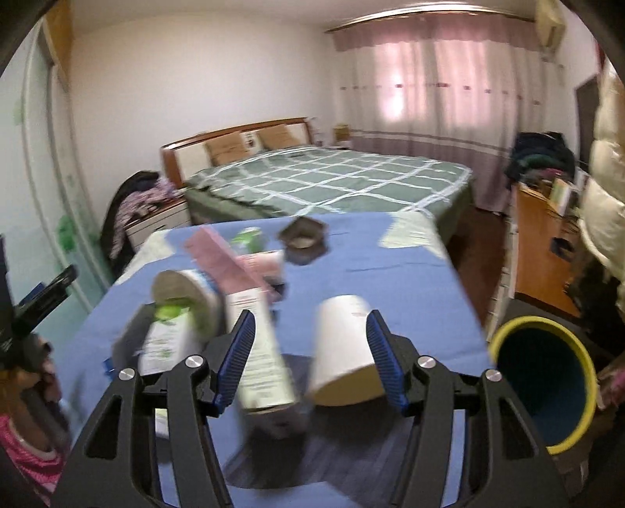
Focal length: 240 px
Of the round tub at 184,289 and the blue-covered table at 391,270, which sits deeper in the scene?
blue-covered table
What is the direct line distance between the green-labelled bottle at 164,340 and the white paper cup at 344,348 in m? Number only.
0.166
Estimate, in the real 3D scene, the distance from the blue-covered table at 391,270 to the round tub at 184,289. (Unit: m) Number only.
0.267
What is the depth value of the dark crumpled wrapper at 303,238 in m? Number only.
0.388
Tell me whether the white paper cup at 344,348 is closer to the camera than the pink carton at 223,258. Return a boolean.
True
